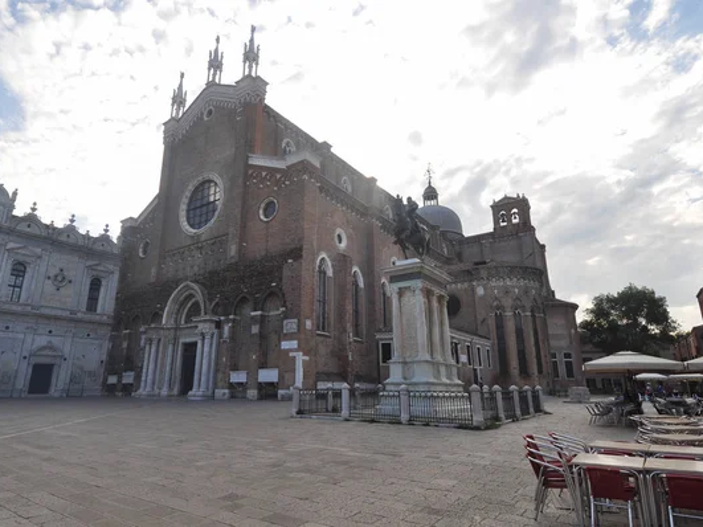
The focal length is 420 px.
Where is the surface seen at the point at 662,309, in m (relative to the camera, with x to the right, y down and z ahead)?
(32.92, 4.85, 45.77)

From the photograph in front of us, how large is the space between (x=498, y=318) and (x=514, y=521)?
31.2 metres

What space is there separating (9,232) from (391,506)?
3224cm

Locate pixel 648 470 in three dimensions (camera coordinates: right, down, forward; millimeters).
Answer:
(2464, 1726, 3589)

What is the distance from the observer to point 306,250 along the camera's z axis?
70.0 ft

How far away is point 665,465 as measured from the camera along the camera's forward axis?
369 cm

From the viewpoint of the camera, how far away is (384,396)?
1334 centimetres

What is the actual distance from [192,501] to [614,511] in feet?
15.0

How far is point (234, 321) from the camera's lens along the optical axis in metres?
22.8

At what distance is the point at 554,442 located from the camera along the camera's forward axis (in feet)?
16.5

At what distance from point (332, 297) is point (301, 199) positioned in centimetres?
561

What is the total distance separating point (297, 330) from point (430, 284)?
7.39 m

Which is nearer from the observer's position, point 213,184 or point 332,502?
point 332,502

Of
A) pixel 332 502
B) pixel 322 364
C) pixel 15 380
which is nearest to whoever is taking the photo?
pixel 332 502

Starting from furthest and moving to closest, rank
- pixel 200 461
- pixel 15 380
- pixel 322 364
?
1. pixel 15 380
2. pixel 322 364
3. pixel 200 461

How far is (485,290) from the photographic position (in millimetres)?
34112

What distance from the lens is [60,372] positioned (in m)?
27.7

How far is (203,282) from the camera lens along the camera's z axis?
2502cm

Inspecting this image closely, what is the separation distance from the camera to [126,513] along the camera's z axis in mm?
4083

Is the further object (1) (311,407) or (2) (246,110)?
(2) (246,110)

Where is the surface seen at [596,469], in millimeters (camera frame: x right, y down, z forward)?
(2160, 1821, 3795)

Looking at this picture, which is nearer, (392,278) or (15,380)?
(392,278)

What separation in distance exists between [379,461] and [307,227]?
16.2m
